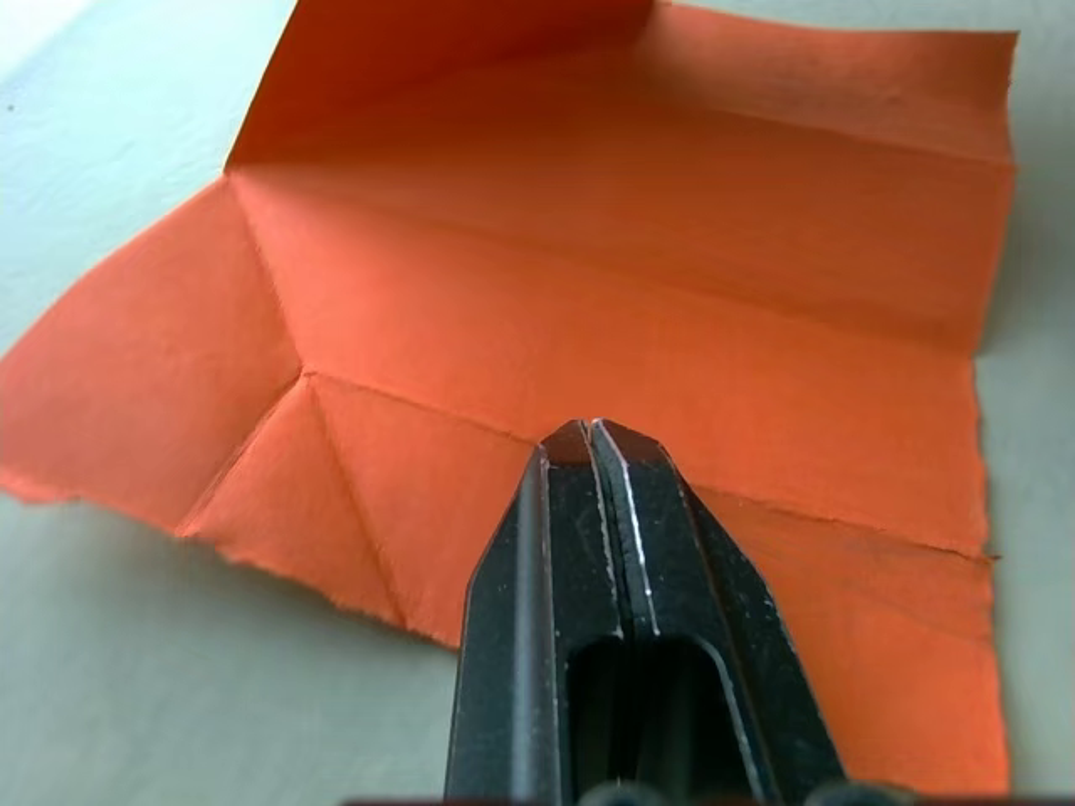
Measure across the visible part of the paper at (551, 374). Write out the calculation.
Real size ~ 15.7 cm
Endpoints: (34, 327), (976, 413)
Size in pixels = sqrt((976 - 34)**2 + (413 - 327)**2) = 946 px
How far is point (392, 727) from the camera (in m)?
0.083
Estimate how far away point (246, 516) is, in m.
0.094
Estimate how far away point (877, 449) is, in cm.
10.0
